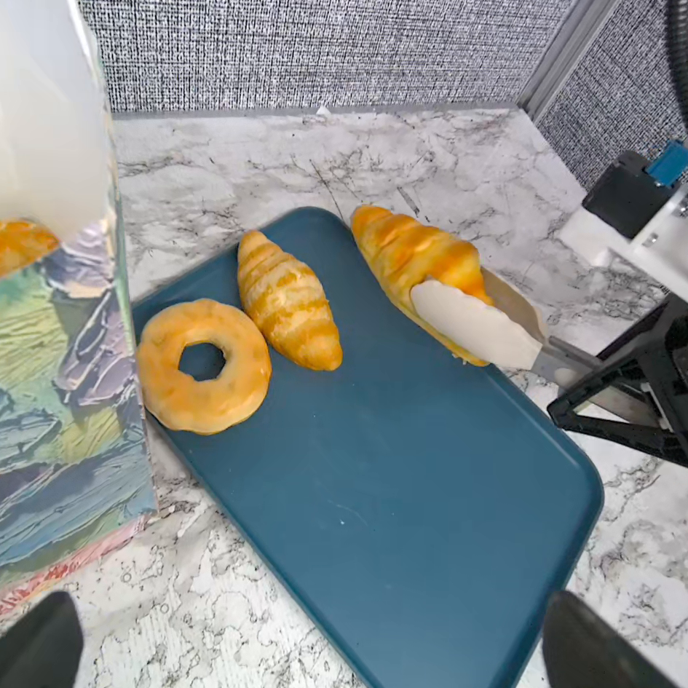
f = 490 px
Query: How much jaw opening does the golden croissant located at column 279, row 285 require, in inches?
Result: The golden croissant located at column 279, row 285: about 2.5 inches.
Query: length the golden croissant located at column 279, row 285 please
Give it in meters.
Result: Best guess, 0.135 meters.
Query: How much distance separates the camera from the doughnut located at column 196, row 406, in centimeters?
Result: Around 35.1 centimeters.
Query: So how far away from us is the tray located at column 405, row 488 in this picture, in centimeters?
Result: Approximately 38.6 centimeters.
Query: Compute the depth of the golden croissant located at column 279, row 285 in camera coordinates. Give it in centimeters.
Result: Somewhere near 39.8 centimeters.
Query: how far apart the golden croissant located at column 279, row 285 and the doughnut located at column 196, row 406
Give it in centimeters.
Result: My estimate is 11.4 centimeters.
